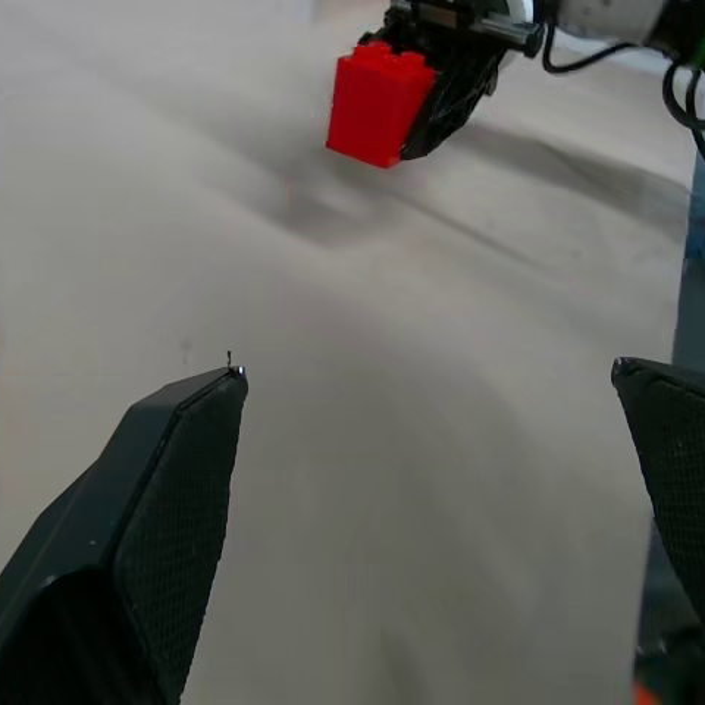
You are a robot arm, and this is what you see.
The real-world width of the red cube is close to 3.8 cm.
